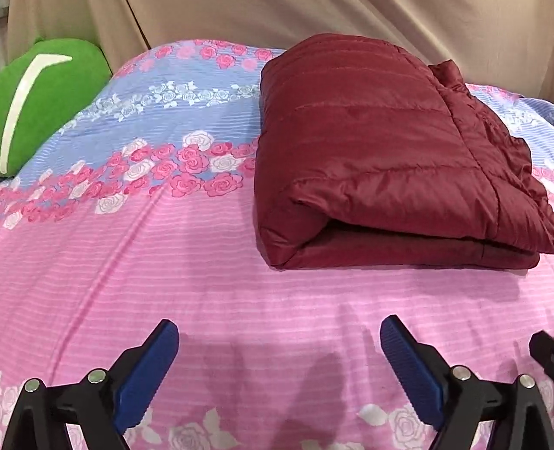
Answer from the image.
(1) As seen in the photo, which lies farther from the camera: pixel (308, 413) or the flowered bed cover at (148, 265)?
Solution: flowered bed cover at (148, 265)
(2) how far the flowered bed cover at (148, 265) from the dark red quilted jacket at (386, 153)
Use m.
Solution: 0.170
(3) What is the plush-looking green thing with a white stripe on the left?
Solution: a green cushion
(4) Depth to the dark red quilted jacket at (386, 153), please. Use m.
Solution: 0.137
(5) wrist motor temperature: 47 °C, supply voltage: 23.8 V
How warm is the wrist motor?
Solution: 47 °C
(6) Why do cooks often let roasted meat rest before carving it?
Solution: Resting helps the meat hold on to its juices when it is cut.
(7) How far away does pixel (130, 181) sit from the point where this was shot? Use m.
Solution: 0.255
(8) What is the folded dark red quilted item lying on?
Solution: a pink and blue flowered cloth
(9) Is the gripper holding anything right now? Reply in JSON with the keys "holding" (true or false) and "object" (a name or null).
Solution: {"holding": false, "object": null}
